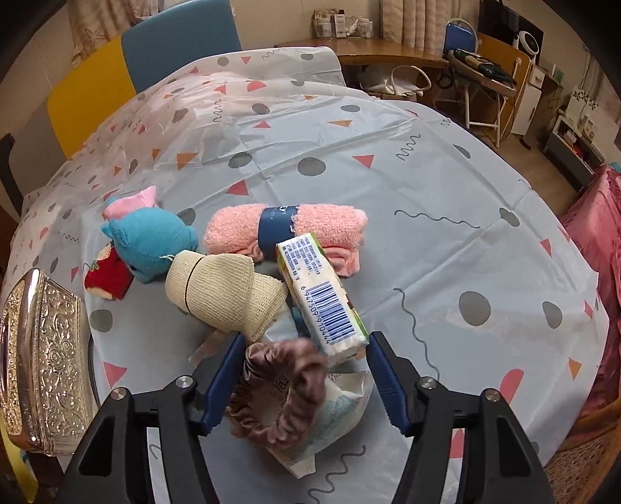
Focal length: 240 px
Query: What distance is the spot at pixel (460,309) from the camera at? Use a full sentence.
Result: The distance from the camera to the spot at pixel (460,309) is 6 in.
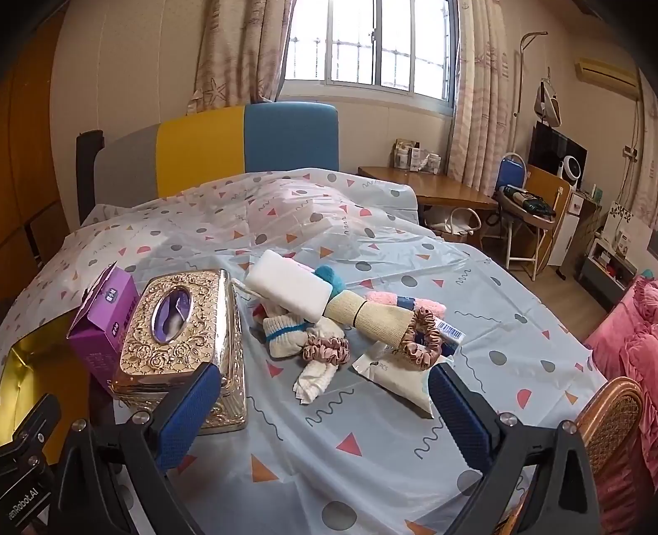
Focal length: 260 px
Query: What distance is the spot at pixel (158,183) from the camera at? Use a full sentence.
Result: The distance from the camera to the spot at pixel (158,183) is 33 in.
